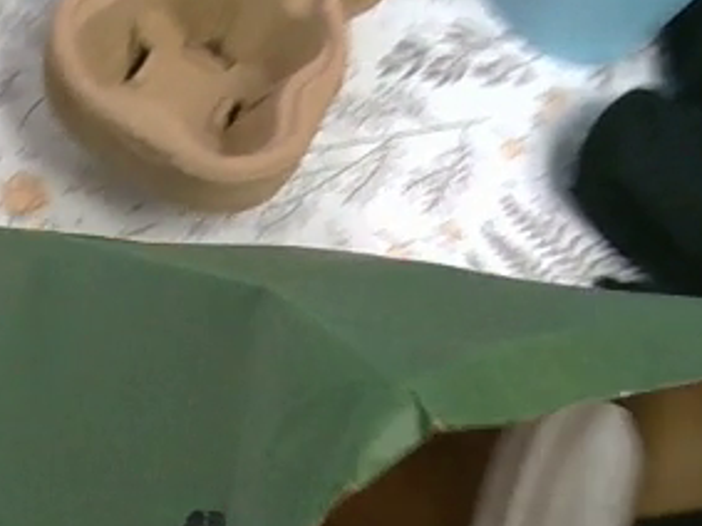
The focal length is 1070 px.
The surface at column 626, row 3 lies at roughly 53 centimeters from the camera.
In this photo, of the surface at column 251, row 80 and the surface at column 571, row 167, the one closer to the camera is the surface at column 251, row 80.
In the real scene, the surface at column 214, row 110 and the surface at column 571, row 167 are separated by 19 centimeters, point to point.
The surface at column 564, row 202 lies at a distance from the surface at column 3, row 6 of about 28 centimeters.
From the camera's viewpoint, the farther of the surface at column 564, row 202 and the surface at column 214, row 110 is the surface at column 564, row 202.
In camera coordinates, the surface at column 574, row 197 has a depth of 53 centimeters.
